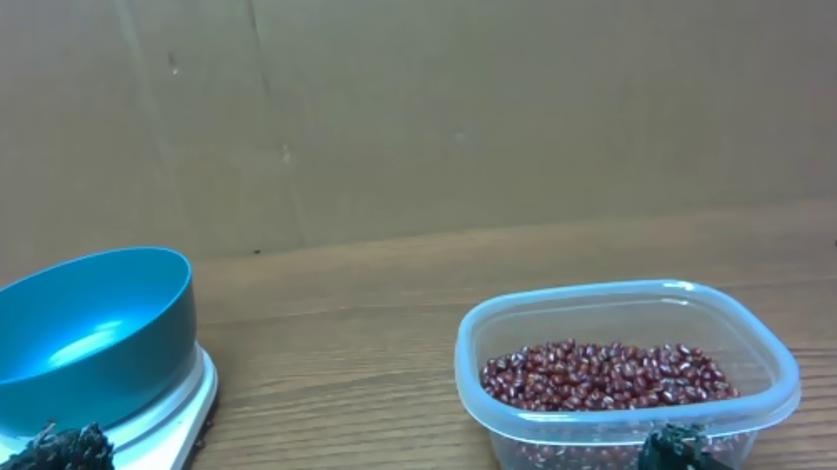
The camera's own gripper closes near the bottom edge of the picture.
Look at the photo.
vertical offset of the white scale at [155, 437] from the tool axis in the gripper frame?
176 millimetres down
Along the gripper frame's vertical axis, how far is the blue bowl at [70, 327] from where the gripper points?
153 millimetres down
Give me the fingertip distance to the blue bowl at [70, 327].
~409 millimetres
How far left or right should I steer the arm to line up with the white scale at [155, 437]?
143 millimetres left
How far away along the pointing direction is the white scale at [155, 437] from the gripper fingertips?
~195 millimetres
